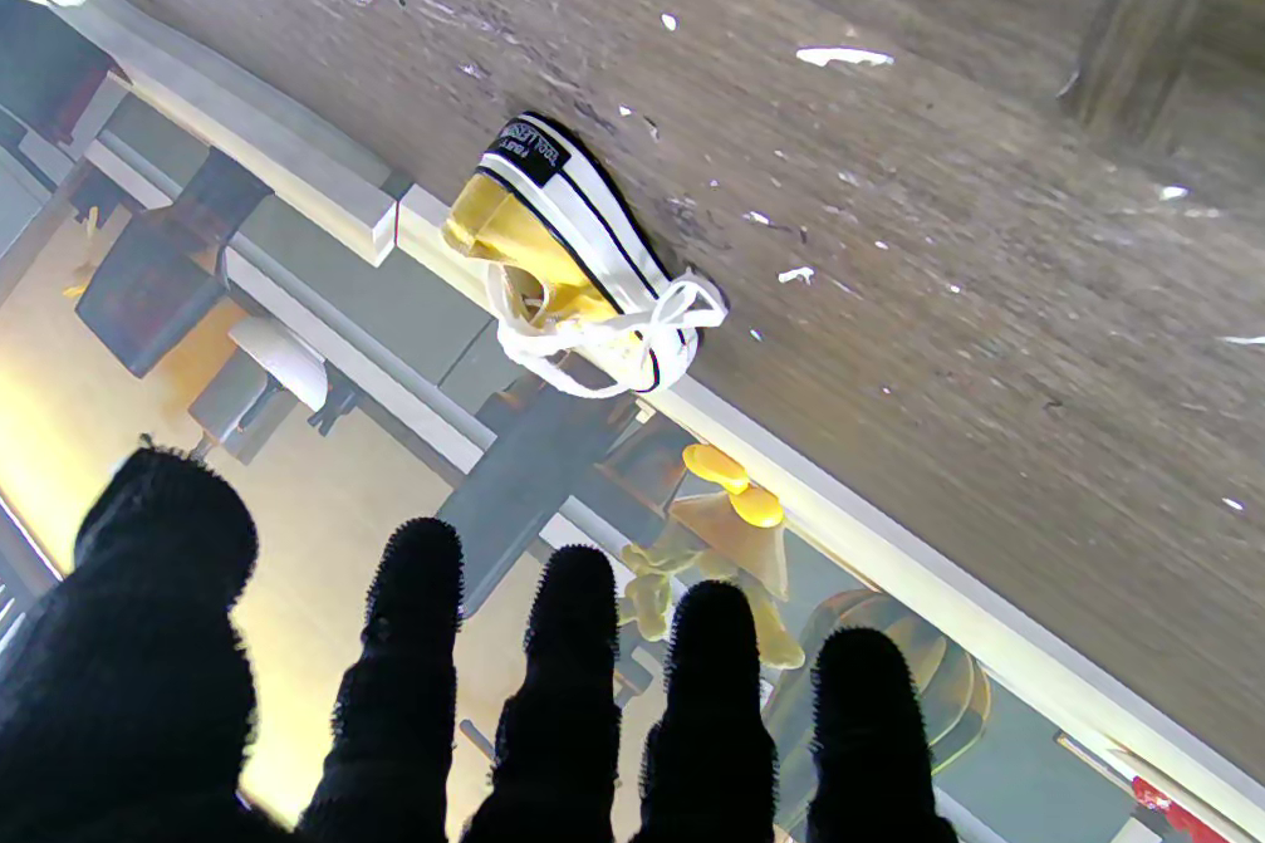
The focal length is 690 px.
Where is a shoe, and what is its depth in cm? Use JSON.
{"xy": [584, 295], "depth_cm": 35.2}
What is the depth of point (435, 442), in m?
0.640
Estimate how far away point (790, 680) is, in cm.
52.6
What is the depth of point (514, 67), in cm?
29.0
